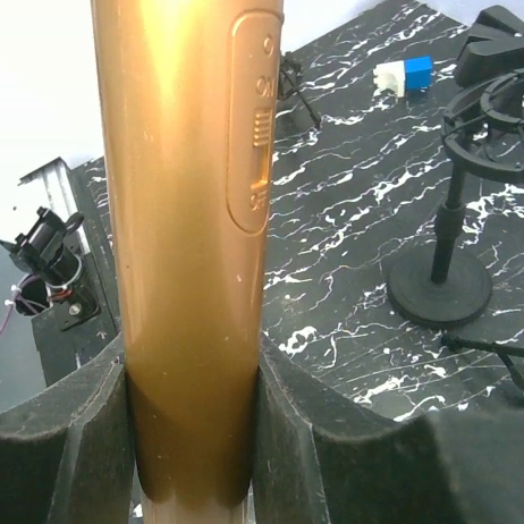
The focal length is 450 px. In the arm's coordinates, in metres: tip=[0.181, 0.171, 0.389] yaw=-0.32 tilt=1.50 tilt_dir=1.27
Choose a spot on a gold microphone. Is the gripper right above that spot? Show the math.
Gold microphone: at (189, 67)
Going straight down, the gripper lands at: (311, 508)
Error right in the picture ≈ 0.028 m (as if seen from straight overhead; perspective puts the point's pixel left of the landing spot)
Error up in the picture ≈ -0.002 m
Picture right, in the arm's axes = (cos(yaw), sin(yaw)) = (cos(-0.32), sin(-0.32)) = (0.949, -0.315)
Picture up, in the arm's axes = (-sin(yaw), cos(yaw)) = (0.315, 0.949)
Move = error right · picture right + error up · picture up = 0.028 · (0.949, -0.315) + (-0.002) · (0.315, 0.949) = (0.026, -0.011) m
Target = tip + move = (0.181, 0.171) + (0.026, -0.011) = (0.207, 0.160) m
Distance to move = √(0.026² + (-0.011)²) = 0.028 m
Lined up (within 0.02 m)? 0.028 ≥ 0.02, so no
